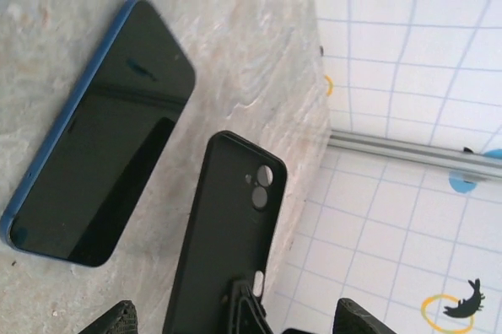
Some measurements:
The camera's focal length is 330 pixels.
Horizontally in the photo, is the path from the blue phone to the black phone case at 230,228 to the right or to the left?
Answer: Right.
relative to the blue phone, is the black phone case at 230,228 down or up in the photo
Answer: Down.
